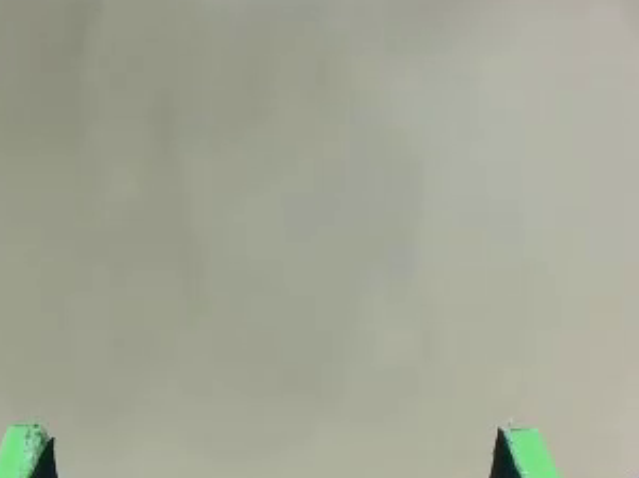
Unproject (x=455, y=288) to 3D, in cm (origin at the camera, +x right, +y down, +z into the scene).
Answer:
(7.0, 2.5, 39.8)

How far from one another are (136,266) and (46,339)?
0.057 meters

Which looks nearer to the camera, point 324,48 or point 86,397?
point 86,397

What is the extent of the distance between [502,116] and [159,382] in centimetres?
24.2

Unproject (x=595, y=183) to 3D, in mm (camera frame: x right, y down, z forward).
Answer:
(160, -32, 435)

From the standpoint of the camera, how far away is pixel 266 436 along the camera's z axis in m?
0.358

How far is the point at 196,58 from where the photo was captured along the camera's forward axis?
42.7 cm

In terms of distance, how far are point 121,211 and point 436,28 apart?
0.217 meters

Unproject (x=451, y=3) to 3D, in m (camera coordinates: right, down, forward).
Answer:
(0.083, -0.146, 0.469)

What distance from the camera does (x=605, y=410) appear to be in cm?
38.6

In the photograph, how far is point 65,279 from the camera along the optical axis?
371 mm

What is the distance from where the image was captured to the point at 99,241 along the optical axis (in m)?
0.381

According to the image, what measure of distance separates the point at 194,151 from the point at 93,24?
0.337ft

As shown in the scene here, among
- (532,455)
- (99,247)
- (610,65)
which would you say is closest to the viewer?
(532,455)

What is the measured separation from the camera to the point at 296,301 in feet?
1.260

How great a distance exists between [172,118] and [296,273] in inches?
4.25

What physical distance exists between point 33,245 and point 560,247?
27.8 cm

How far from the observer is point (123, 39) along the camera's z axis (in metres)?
0.426

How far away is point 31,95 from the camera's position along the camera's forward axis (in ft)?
1.330

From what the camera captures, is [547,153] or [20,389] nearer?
[20,389]

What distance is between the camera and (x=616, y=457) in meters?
0.378

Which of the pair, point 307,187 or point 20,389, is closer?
point 20,389

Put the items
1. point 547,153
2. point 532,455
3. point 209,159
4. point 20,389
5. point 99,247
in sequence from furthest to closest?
point 547,153 → point 209,159 → point 99,247 → point 20,389 → point 532,455
